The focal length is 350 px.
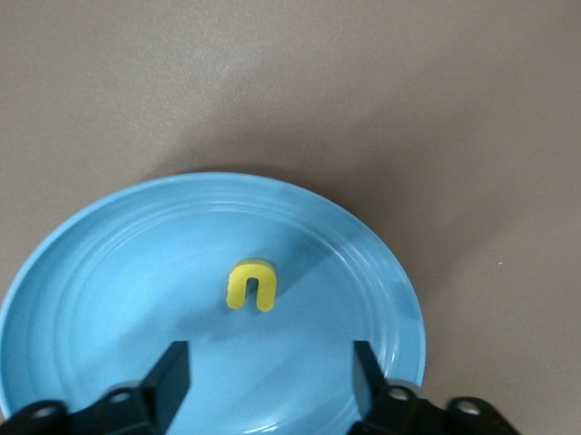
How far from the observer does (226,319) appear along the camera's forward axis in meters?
0.181

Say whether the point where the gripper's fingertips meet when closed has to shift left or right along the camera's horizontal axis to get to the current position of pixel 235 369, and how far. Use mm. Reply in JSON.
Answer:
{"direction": "left", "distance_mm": 21}

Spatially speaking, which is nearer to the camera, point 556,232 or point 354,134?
point 354,134

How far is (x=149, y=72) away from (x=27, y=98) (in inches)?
2.08

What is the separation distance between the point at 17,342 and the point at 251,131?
0.465 ft

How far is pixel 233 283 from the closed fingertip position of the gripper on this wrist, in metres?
0.038

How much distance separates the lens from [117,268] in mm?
168

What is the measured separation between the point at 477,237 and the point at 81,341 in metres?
0.211

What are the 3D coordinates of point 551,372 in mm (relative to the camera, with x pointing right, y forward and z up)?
(161, 217, -94)

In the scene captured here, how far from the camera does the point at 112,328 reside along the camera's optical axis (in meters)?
0.176

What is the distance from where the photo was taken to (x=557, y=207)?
188 mm

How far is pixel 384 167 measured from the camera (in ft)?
0.567

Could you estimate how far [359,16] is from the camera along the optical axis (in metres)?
0.153

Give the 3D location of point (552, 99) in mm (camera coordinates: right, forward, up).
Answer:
(127, 172, 60)

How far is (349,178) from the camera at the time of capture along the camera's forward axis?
0.566 feet

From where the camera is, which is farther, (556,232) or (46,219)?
(556,232)

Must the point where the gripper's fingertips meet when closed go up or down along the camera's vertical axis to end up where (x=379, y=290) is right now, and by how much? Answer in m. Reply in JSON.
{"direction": "up", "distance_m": 0.028}

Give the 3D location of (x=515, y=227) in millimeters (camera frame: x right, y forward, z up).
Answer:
(120, 188, -3)

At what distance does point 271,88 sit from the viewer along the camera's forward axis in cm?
15.8

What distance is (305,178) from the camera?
0.171 meters

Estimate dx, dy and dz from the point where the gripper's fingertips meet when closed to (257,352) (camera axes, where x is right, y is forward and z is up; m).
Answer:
(-0.009, 0.023, -0.008)

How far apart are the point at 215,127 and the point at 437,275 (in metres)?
0.138

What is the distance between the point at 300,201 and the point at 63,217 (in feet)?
0.369

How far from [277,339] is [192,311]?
0.046 meters
